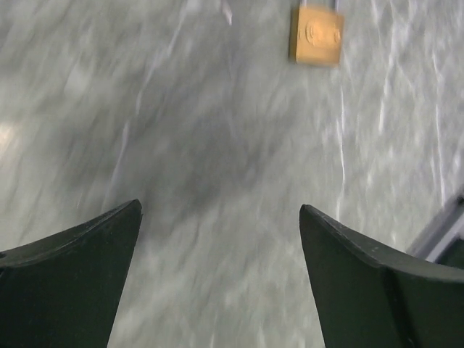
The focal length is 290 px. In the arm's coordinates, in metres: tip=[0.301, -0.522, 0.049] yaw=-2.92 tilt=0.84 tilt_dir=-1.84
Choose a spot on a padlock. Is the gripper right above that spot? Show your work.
Padlock: at (316, 34)
Spot straight below the gripper: (200, 197)
Gap right in the image ≈ 0.072 m
Gap up in the image ≈ 0.101 m
Image right, in the arm's axes = (cos(yaw), sin(yaw)) = (cos(-2.92), sin(-2.92)) = (-0.976, -0.220)
Image up, in the arm's axes = (-sin(yaw), cos(yaw)) = (0.220, -0.976)
Move = gap right * image right + gap up * image up = 0.072 * (-0.976, -0.220) + 0.101 * (0.220, -0.976) = (-0.048, -0.114) m
New position = tip + move = (0.301, -0.522) + (-0.048, -0.114) = (0.253, -0.636) m
Distance to move = sqrt((-0.048)^2 + (-0.114)^2) = 0.124 m
Lined up (within 0.02 m)? 0.124 >= 0.02, so no
